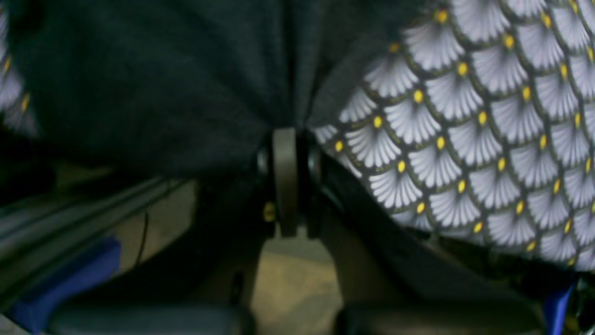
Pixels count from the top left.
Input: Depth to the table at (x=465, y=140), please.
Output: around 14.6 cm
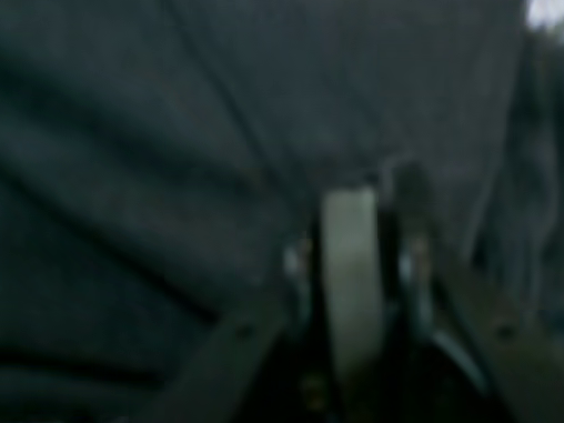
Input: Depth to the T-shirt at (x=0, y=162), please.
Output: around 18.0 cm
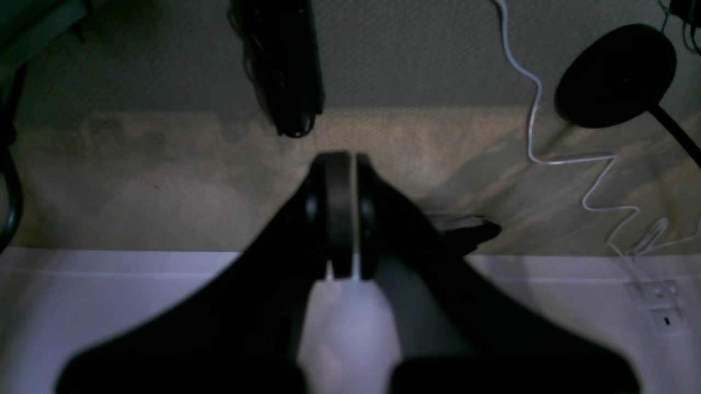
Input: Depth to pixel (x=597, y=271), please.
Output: around 109.7 cm
